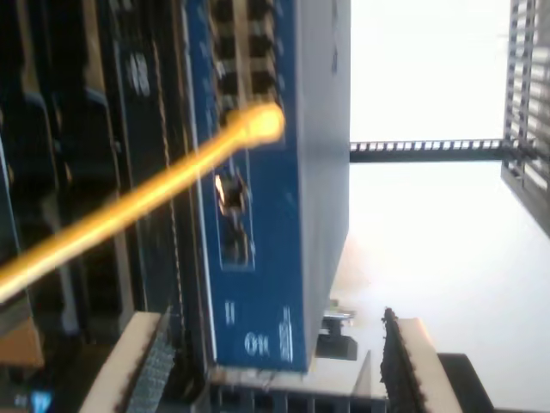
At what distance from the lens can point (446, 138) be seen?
2.758 ft

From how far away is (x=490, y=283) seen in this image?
908 millimetres

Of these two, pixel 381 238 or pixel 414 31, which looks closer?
pixel 414 31

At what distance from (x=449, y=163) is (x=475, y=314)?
27.7 cm

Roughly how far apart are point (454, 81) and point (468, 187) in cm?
17.6

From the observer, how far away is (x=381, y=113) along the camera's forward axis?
0.85 meters

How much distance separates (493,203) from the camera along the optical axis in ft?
2.84

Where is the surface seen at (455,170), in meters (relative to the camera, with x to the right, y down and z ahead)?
(0.285, -0.056, 0.863)

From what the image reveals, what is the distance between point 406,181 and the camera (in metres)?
0.89

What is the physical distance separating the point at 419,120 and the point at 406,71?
0.08 m

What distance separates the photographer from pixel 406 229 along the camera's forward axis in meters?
0.92

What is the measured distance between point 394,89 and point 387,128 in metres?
0.06

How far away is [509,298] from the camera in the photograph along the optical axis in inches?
35.68

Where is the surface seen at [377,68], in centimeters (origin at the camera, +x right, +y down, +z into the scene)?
(15.3, -21.6, 83.3)

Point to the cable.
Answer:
(138, 202)

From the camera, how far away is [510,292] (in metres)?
0.90
